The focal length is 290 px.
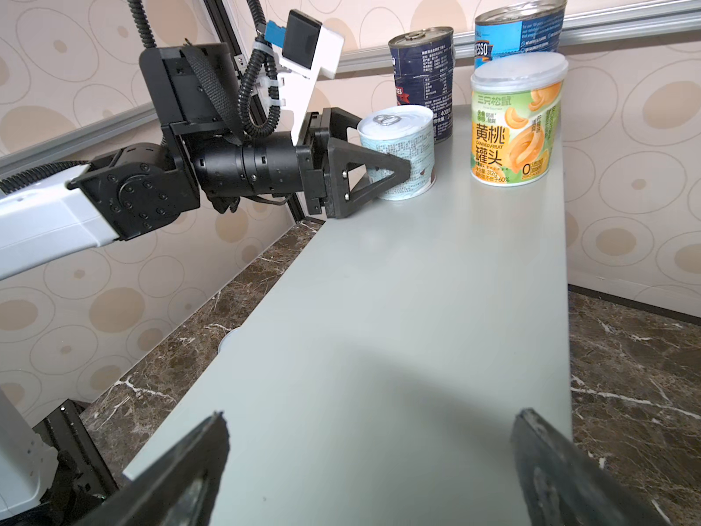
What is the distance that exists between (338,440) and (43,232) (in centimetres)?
28.5

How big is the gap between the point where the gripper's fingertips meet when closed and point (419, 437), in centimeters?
5.9

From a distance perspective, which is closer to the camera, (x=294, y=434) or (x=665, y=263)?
(x=294, y=434)

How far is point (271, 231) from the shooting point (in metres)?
1.026

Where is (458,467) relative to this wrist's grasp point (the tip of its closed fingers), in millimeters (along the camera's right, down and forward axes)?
(41, 34, 31)

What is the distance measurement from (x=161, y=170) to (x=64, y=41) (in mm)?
572

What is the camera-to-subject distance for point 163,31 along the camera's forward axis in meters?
0.677

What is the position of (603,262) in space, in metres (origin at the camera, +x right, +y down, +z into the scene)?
(0.496, -0.001, 0.536)

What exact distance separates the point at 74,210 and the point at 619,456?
2.172 ft

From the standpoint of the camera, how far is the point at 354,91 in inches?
25.65

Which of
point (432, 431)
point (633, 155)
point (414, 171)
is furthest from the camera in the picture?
point (633, 155)

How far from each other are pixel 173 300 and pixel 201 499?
0.863 meters

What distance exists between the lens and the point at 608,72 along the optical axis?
383mm

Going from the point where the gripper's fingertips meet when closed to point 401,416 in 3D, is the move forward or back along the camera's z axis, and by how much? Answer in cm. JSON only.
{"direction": "forward", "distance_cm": 5.3}

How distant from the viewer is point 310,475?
140mm

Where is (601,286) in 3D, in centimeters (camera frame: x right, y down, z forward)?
(51.4, 4.5, 56.0)

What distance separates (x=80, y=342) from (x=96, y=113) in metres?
0.462

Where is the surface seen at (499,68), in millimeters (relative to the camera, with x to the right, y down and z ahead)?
(127, -155, 239)

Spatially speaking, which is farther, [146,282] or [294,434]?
[146,282]

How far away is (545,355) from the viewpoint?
0.493ft

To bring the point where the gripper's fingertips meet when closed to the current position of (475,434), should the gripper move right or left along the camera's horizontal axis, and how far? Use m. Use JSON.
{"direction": "right", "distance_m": 0.052}

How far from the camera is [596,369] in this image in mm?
452

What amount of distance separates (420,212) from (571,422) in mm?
186

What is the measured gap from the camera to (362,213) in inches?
11.54

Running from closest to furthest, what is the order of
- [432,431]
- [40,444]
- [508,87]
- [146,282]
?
[432,431] < [508,87] < [40,444] < [146,282]

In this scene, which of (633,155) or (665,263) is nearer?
(633,155)

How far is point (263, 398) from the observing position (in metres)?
0.176
